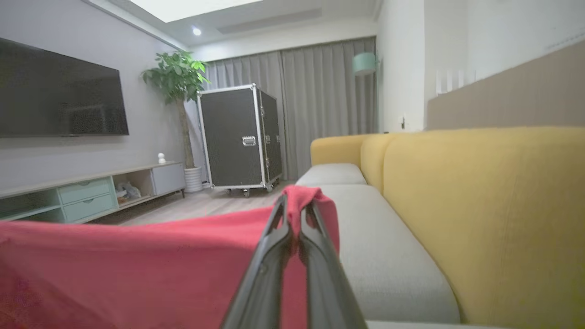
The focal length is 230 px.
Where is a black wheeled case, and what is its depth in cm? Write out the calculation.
Pixel: (238, 137)
Edge pixels: (236, 87), (247, 194)
Size in pixels = sqrt((247 - 236)**2 + (194 - 87)**2) = 108 px
Real size ~ 124.4 cm
Depth = focal length * real size / size in pixels = 230 * 124.4 / 108 = 264.9 cm
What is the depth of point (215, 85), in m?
3.690
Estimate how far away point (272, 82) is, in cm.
350.6
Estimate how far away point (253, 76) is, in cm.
354.2
